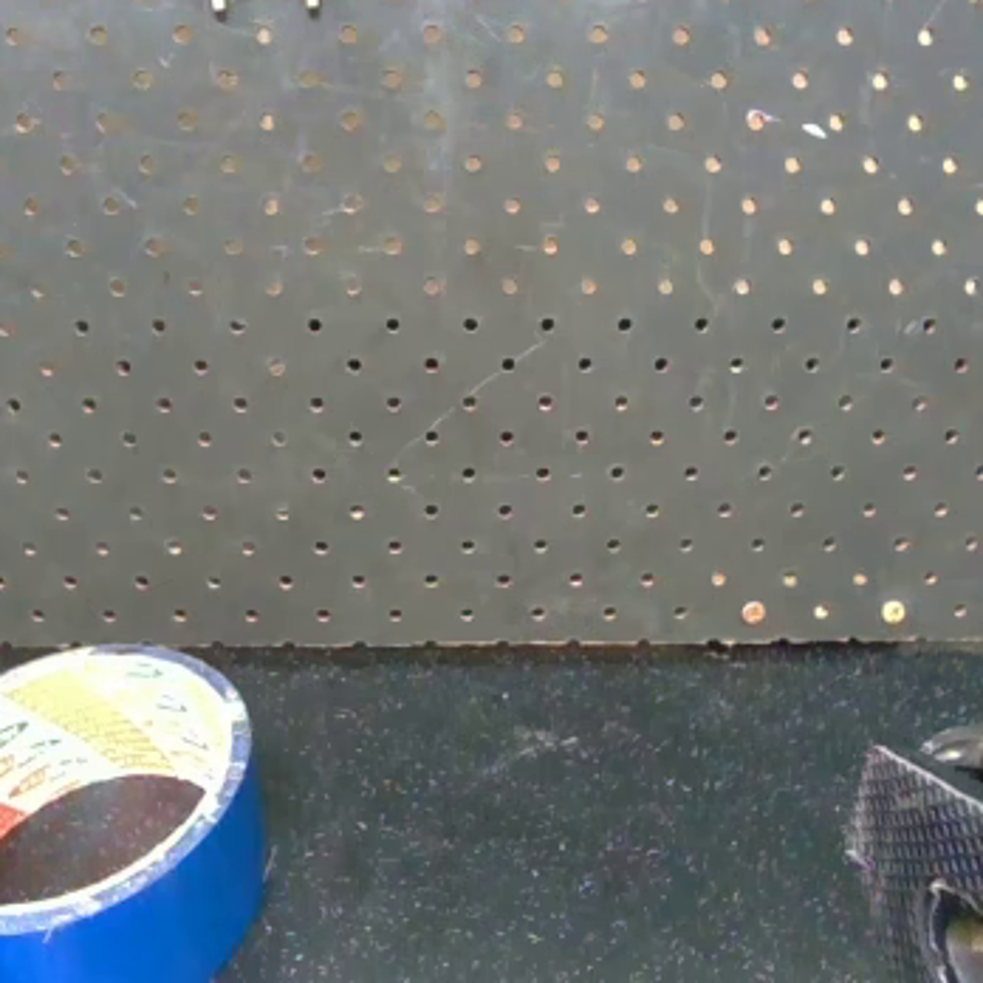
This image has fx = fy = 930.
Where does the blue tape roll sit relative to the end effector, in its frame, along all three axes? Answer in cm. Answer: 6.3 centimetres left, 11.5 centimetres down, 6.2 centimetres forward.
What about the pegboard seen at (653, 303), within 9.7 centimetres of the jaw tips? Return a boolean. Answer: False
